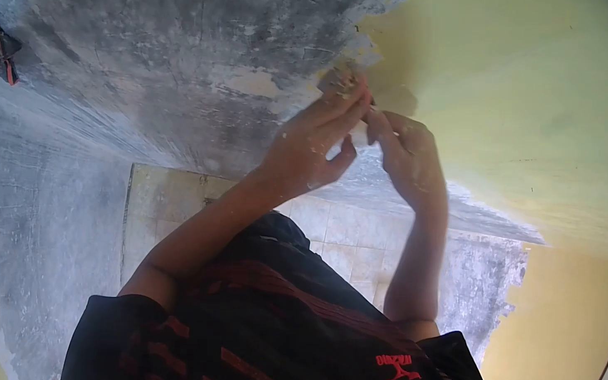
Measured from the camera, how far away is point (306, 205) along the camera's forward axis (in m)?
2.297

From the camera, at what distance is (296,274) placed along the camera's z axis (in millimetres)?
316

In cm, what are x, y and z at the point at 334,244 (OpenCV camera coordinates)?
(30.5, 54.7, 251.7)

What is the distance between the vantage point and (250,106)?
0.443 metres

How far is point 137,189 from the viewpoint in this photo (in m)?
1.809

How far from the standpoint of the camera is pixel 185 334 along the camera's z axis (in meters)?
0.170

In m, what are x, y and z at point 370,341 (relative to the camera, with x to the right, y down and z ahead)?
(0.065, 0.140, 0.204)

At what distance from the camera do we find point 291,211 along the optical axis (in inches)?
90.39

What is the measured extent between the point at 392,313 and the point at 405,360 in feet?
0.683

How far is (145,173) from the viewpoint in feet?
6.004

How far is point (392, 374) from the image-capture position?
0.166 metres

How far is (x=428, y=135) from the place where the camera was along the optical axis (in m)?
0.263

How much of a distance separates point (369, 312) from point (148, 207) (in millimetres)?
2124

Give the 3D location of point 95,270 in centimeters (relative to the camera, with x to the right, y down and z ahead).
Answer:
(-136.0, 48.1, 119.3)
